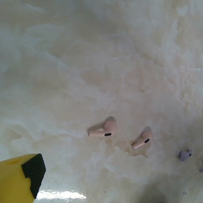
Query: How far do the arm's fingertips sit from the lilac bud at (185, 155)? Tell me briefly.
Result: The gap from the gripper tips to the lilac bud at (185, 155) is around 0.212 meters.
